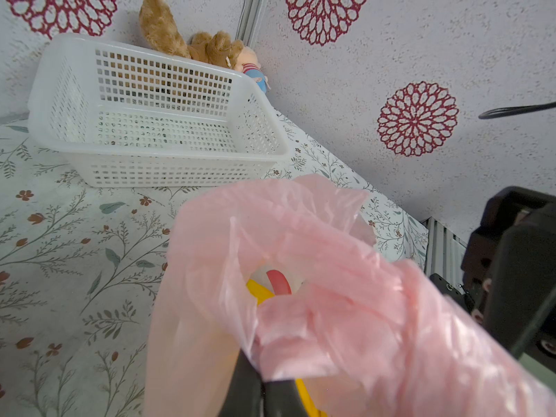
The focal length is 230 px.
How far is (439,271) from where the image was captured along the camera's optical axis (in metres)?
0.554

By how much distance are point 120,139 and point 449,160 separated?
73.3cm

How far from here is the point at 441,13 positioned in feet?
1.594

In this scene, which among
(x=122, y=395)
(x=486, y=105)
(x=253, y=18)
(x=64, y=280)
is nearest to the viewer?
(x=122, y=395)

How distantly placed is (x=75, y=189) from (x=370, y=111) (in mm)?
661

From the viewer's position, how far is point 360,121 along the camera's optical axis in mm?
661

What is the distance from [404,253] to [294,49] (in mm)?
590

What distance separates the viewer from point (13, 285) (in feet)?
0.774

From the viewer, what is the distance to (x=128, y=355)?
0.797ft

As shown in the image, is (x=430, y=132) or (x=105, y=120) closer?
(x=105, y=120)

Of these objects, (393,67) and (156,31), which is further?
(393,67)

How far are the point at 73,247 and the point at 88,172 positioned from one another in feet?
0.302

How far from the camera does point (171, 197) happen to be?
1.232 ft

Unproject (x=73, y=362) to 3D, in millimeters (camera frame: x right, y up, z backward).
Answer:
(-203, -144, -223)

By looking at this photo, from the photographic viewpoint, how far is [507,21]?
44.8 centimetres

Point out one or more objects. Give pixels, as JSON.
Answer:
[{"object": "yellow banana", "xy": [256, 289]}]

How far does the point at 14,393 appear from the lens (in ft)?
0.644

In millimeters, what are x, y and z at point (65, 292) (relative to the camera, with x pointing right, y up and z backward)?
(-240, -89, -251)
